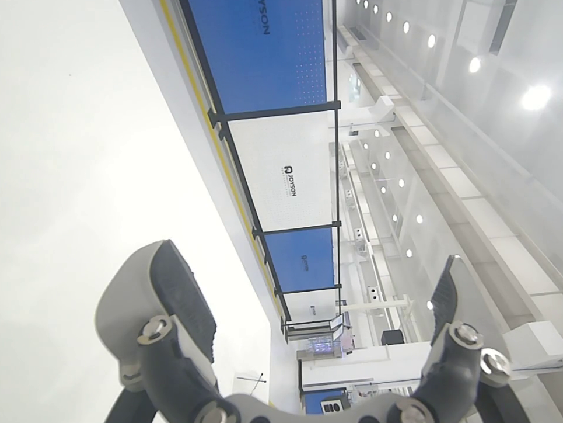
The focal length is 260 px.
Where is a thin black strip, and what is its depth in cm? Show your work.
Pixel: (327, 106)
Opposite edges: (217, 119), (340, 104)
Apparent span = sqrt((340 - 217)^2 + (119 - 104)^2) = 124 px
Physical span ≈ 105.0 cm
Distance from the camera = focal length * physical span / apparent span = 260 * 105.0 / 124 = 220.2 cm
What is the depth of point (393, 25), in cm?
700.0
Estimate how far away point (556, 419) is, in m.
3.52
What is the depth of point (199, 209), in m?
0.49
